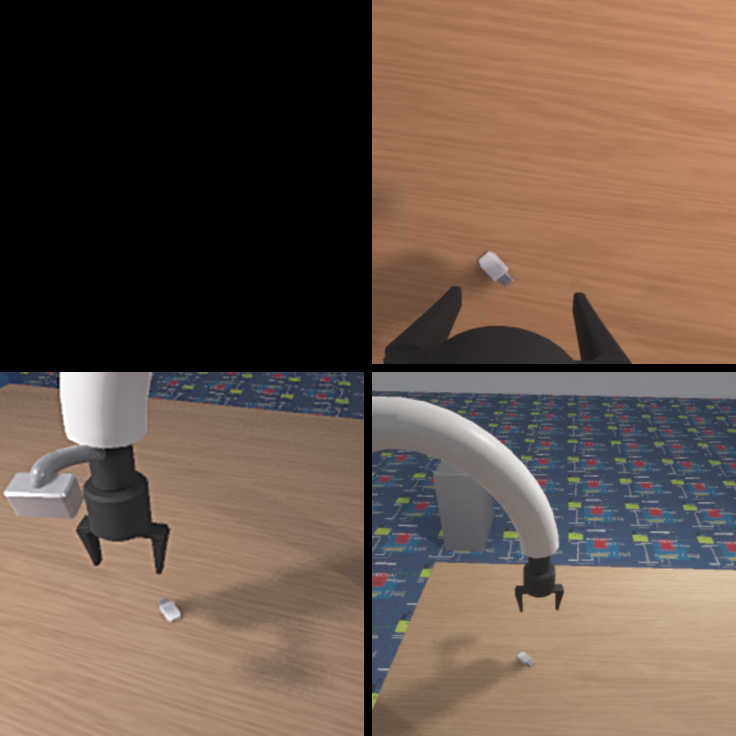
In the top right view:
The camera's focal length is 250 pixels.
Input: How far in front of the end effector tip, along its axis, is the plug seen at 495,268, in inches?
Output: About 4.0 inches along the axis.
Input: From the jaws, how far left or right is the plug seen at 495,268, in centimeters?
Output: Around 3.1 centimeters left.
